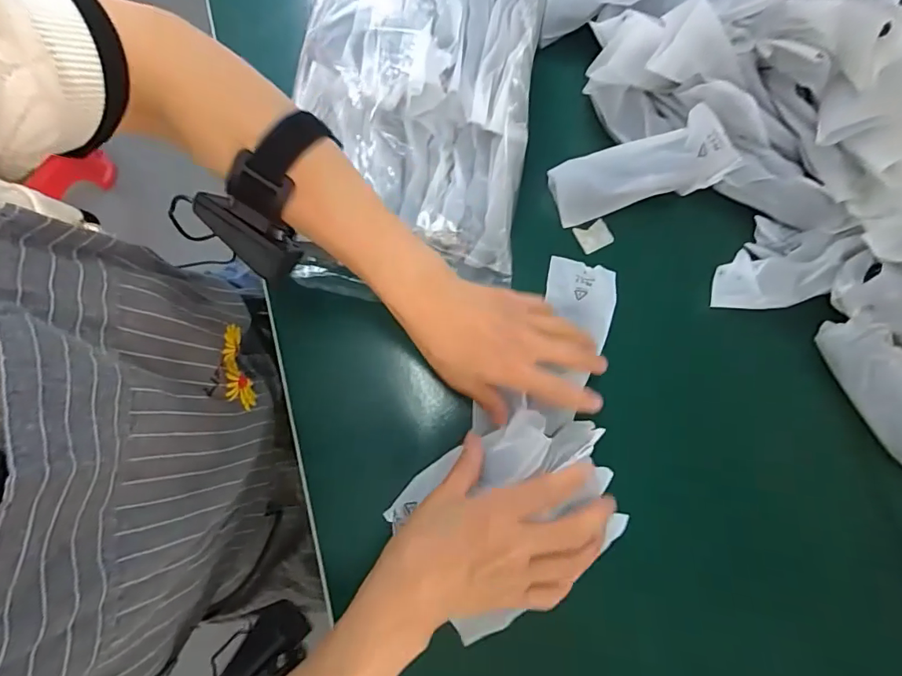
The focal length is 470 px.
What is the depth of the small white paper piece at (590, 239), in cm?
43.3
